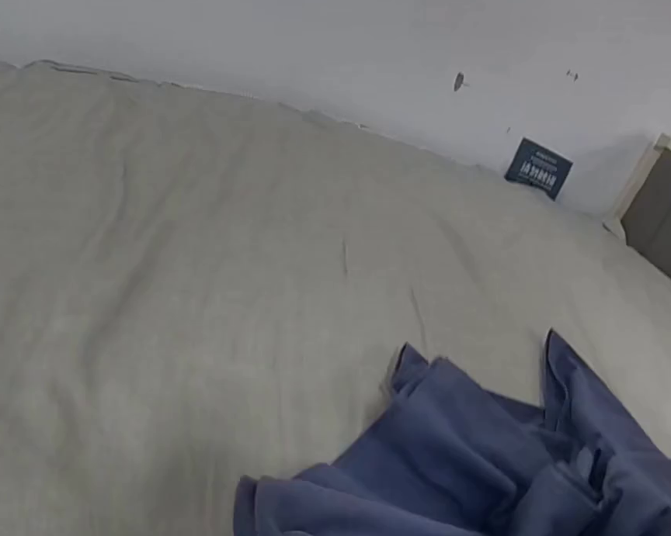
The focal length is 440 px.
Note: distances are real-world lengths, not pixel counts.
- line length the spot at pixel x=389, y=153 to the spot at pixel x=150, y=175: 510 millimeters.
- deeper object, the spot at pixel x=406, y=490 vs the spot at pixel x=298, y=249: The spot at pixel x=298, y=249.
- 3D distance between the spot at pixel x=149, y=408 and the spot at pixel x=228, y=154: 402 millimeters.
